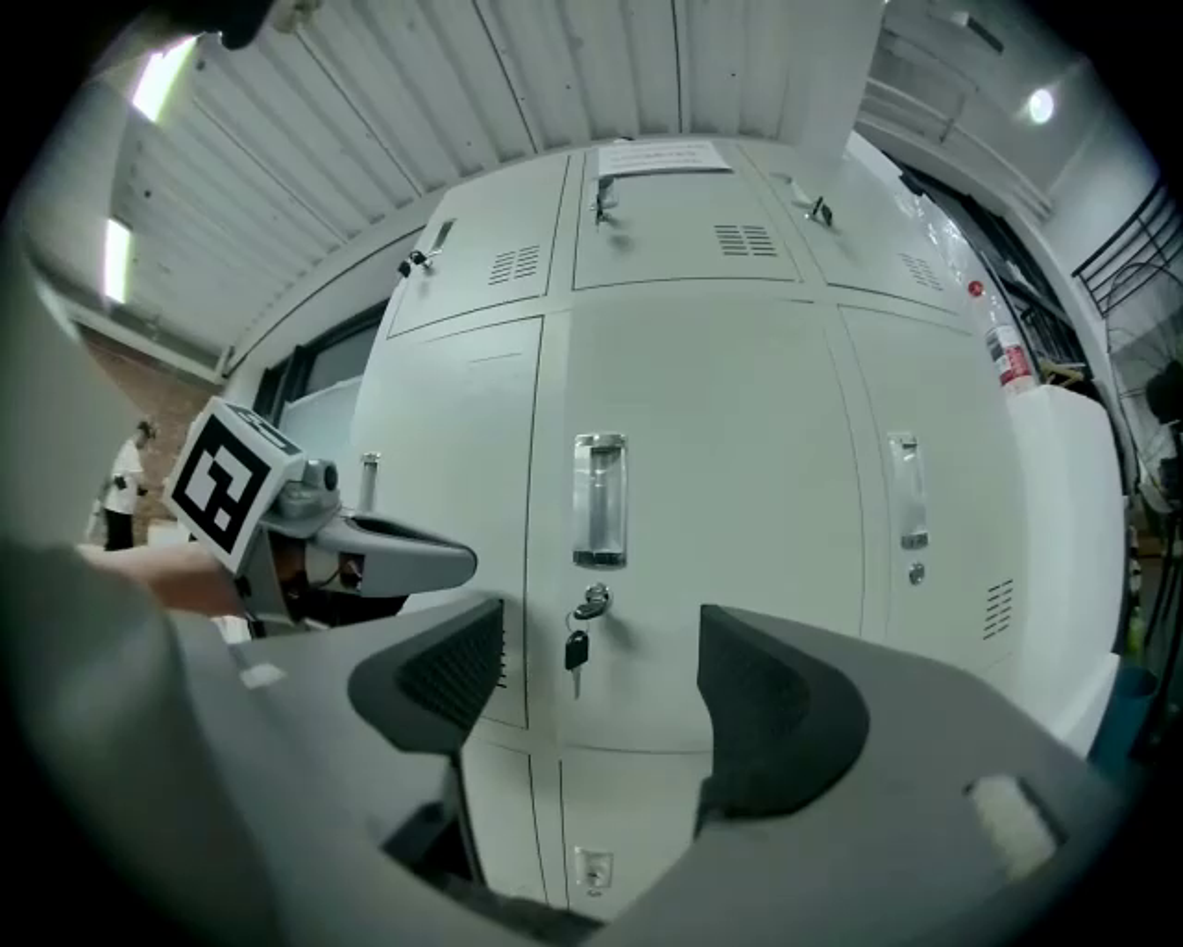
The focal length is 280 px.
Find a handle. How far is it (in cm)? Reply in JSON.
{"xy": [597, 498], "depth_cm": 22.9}
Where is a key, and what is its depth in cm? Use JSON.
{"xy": [577, 648], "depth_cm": 16.8}
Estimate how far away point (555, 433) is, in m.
0.249
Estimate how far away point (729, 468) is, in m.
0.213
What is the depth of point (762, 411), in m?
0.216
